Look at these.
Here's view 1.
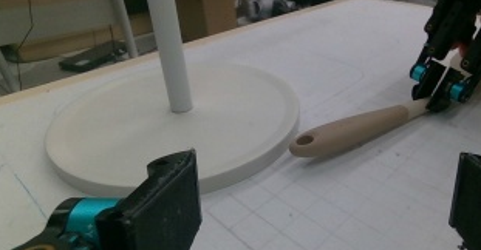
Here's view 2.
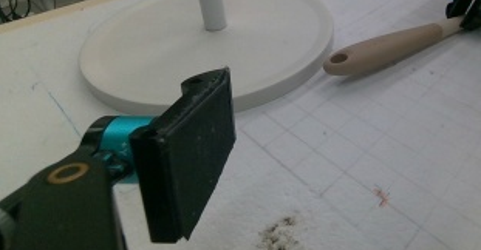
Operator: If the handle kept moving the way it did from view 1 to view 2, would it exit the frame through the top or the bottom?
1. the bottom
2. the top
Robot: 2. the top
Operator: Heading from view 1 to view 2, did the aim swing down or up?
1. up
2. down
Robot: 2. down
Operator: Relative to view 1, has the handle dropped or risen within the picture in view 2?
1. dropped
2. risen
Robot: 2. risen
